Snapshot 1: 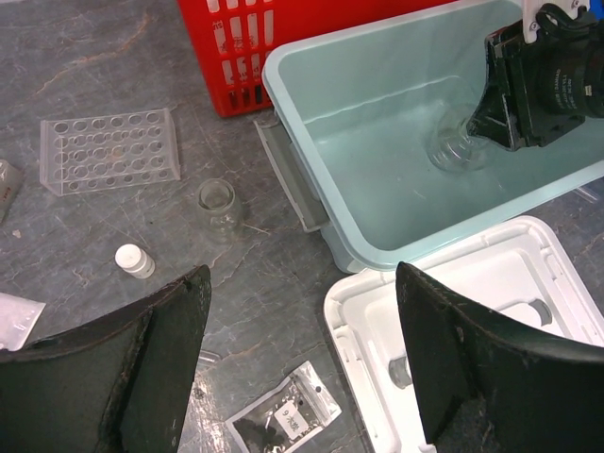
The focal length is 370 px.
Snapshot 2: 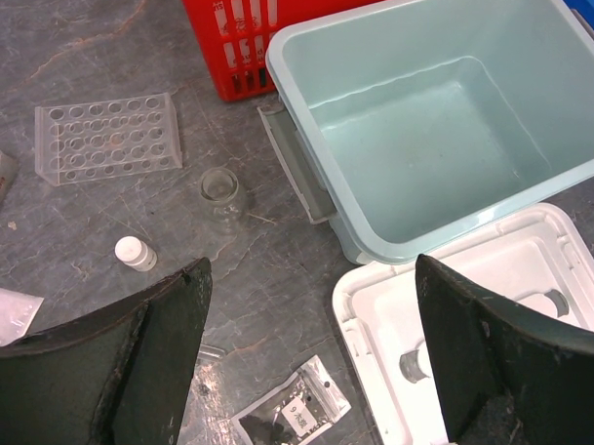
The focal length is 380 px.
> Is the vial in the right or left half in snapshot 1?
left
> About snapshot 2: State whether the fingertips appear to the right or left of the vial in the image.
right
